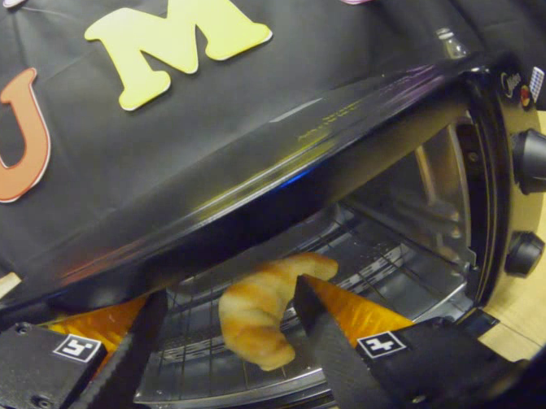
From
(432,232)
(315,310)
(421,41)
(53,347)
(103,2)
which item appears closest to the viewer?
(53,347)

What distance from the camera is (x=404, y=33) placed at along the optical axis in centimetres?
50.8

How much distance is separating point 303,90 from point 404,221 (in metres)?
0.397

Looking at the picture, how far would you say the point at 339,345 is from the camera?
0.277ft

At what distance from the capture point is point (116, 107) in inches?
16.51

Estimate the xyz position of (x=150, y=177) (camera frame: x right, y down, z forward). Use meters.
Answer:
(-0.234, -0.056, 0.459)

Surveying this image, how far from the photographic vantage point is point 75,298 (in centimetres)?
7.4

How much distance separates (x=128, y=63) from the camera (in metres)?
0.405

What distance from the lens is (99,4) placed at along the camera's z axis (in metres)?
0.336

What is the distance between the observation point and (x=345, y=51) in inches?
19.01

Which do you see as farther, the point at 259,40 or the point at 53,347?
the point at 259,40

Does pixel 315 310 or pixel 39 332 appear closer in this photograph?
pixel 39 332

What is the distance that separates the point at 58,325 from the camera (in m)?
0.073

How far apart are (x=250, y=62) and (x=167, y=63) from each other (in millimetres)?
173

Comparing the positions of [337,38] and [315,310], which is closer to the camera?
[315,310]

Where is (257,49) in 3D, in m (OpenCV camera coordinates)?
(-0.017, -0.362, 0.454)

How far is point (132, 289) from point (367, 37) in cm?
69.6

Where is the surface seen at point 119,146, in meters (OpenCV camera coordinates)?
(-0.298, -0.125, 0.435)

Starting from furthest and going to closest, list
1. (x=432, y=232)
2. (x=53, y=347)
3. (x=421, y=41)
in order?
(x=421, y=41), (x=432, y=232), (x=53, y=347)

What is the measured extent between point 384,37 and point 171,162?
0.628 m

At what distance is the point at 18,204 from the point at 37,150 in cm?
15.7

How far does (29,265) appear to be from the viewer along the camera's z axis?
1.336 feet

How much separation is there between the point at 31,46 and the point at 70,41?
0.421 feet
